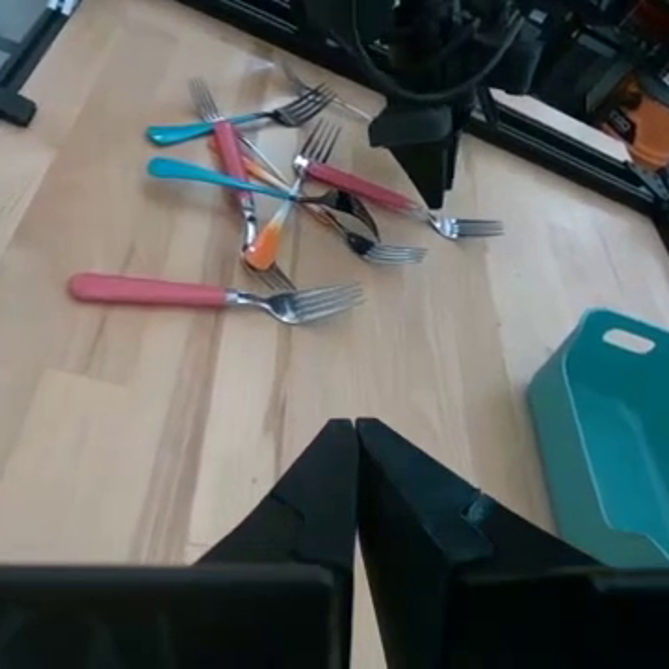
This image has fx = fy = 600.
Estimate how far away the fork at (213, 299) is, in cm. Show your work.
Real size ~ 20.2 cm
Endpoints: (69, 293), (354, 306)
Size in pixels = sqrt((354 - 69)**2 + (306 - 293)**2) = 285 px
Depth = focal length * real size / size in pixels = 600 * 20.2 / 285 = 42.5 cm
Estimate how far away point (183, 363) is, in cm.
36.6
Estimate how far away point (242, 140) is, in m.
0.515
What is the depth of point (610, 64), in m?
2.931
